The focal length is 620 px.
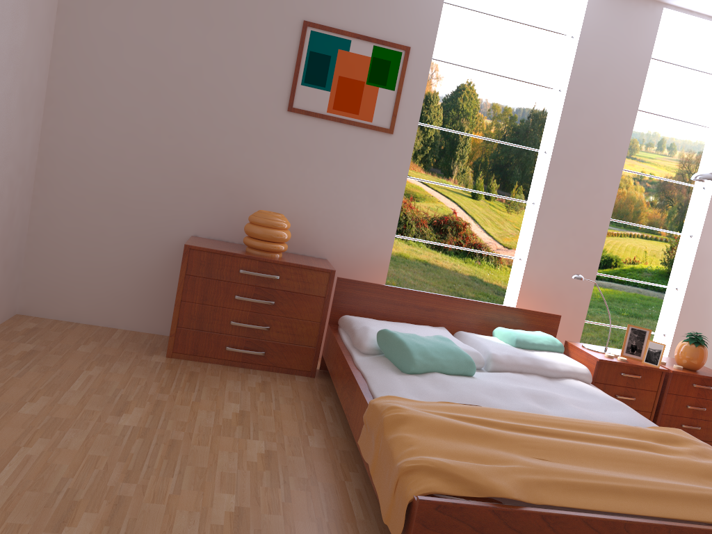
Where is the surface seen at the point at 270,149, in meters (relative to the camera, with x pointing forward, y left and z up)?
(3.62, 0.50, 0.69)

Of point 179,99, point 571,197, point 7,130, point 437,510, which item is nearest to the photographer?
point 437,510

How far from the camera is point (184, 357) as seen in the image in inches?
131

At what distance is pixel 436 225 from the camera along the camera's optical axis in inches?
237

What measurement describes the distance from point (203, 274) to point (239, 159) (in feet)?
2.48

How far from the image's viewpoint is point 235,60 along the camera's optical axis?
3508 mm

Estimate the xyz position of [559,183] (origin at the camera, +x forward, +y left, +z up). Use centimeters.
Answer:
(395, -130, 53)

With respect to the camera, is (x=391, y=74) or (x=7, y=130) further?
(x=391, y=74)

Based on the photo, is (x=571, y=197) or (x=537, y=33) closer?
(x=571, y=197)

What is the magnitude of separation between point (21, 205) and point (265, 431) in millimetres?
1869

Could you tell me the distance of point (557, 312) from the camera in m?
4.09

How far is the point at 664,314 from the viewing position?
4388mm

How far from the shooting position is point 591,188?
399 centimetres

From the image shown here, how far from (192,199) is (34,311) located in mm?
1104

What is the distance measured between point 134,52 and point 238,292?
1.45 m

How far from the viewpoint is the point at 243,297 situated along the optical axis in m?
3.30

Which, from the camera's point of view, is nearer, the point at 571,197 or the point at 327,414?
the point at 327,414

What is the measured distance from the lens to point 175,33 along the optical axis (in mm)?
3433

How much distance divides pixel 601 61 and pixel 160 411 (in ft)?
10.8

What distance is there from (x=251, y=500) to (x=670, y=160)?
5.39m

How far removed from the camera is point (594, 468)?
6.76ft

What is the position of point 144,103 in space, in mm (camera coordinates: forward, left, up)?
(3462, 1185, 919)

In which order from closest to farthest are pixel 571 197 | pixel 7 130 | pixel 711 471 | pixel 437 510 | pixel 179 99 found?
1. pixel 437 510
2. pixel 711 471
3. pixel 7 130
4. pixel 179 99
5. pixel 571 197
